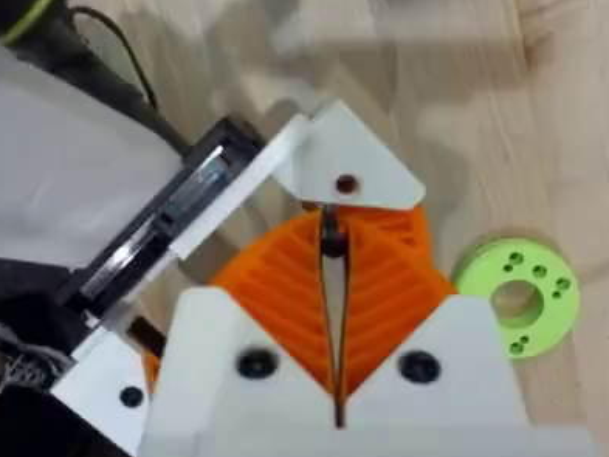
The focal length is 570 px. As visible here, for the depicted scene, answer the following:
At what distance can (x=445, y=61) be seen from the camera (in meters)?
0.373

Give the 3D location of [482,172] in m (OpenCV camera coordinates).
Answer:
(0.125, -0.039, 0.392)

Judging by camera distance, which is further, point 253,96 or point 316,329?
point 253,96

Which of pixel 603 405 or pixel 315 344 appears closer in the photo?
pixel 315 344

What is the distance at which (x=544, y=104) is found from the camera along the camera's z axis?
37.5 centimetres

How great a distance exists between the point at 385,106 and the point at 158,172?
0.222m

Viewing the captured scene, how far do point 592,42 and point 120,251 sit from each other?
0.323 meters

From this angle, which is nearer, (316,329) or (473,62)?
(316,329)

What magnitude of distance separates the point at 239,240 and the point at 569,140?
0.797ft

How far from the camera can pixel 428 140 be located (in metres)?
0.389

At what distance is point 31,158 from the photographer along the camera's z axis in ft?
0.503

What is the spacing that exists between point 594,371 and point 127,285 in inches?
14.16

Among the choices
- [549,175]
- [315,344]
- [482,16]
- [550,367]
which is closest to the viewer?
[315,344]

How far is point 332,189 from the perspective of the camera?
0.740ft

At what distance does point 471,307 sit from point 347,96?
25.6 centimetres

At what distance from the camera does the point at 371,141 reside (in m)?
0.221

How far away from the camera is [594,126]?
14.82 inches

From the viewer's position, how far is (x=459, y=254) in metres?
0.410

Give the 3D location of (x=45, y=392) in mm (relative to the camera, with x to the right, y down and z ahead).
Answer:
(-631, 402, 1411)

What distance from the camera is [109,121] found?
0.559 feet

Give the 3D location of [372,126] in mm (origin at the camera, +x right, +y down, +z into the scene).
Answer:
(47, -71, 390)

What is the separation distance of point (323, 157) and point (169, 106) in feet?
0.692

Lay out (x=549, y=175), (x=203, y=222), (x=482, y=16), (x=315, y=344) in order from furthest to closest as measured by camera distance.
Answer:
1. (x=549, y=175)
2. (x=482, y=16)
3. (x=203, y=222)
4. (x=315, y=344)
